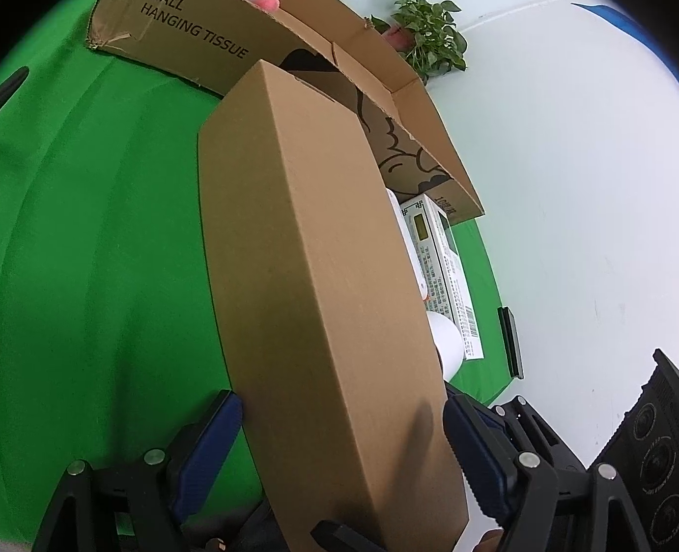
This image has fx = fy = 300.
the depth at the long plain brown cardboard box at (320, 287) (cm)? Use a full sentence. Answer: The camera is separated from the long plain brown cardboard box at (320, 287) by 9.4 cm.
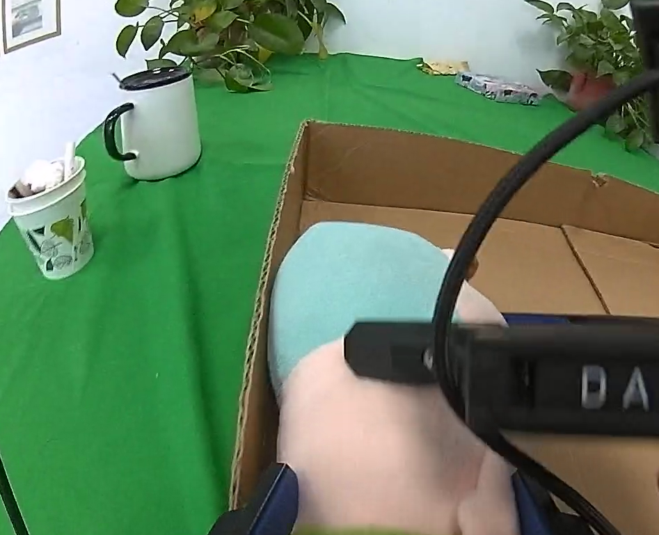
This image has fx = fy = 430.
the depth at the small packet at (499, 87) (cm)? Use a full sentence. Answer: The camera is separated from the small packet at (499, 87) by 84.5 cm.
